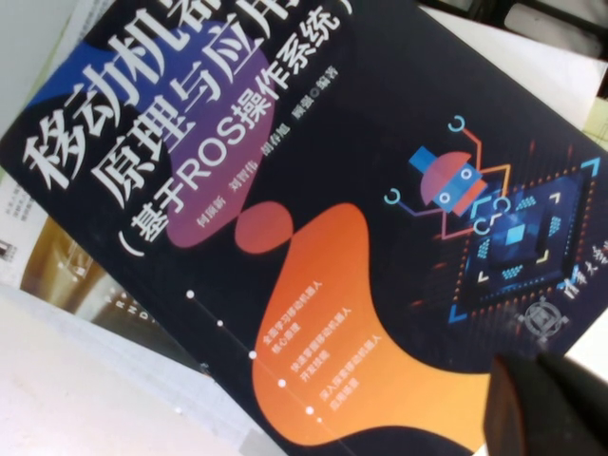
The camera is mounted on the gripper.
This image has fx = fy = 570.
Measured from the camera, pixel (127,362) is 0.297 m away.
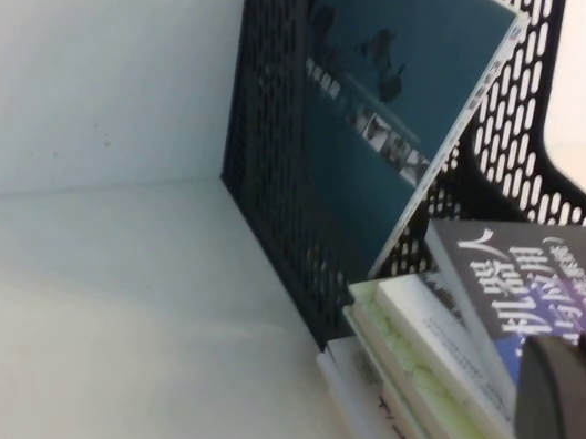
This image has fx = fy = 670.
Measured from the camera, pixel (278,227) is 0.562 m away.
